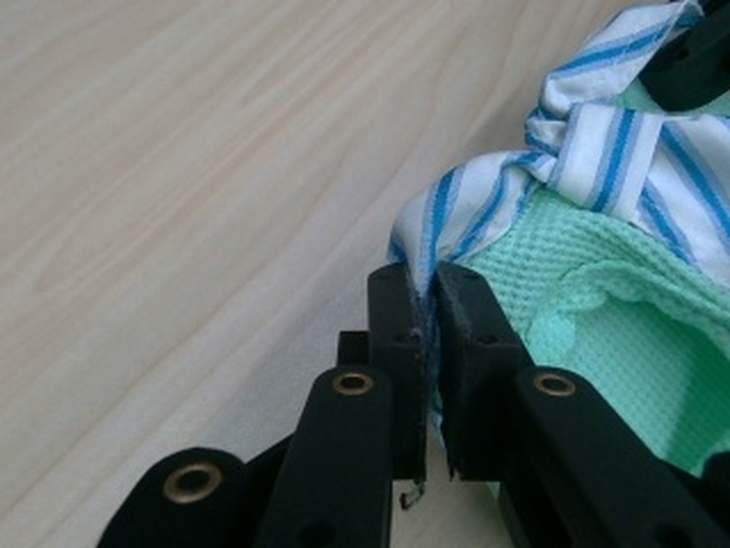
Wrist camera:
Depth check: is the point at (297,113) in front of the point at (30,341) from the camera's point of view? Answer yes or no.

No.

Depth check: is the point at (213,215) in front of the point at (480,62) from the camera's point of view? Answer yes or no.

Yes.

For this image, determine the depth of the point at (404,103). In meters, please.

Roughly 0.20 metres.

What's the depth to the point at (252,97) (meters)?

Roughly 0.20 metres.

Depth estimate for the point at (169,108), please. In meters, please.

Roughly 0.20 metres.

Calculate the distance from the point at (169,108) to the point at (297,113). In meters, please.

Roughly 0.05 metres.

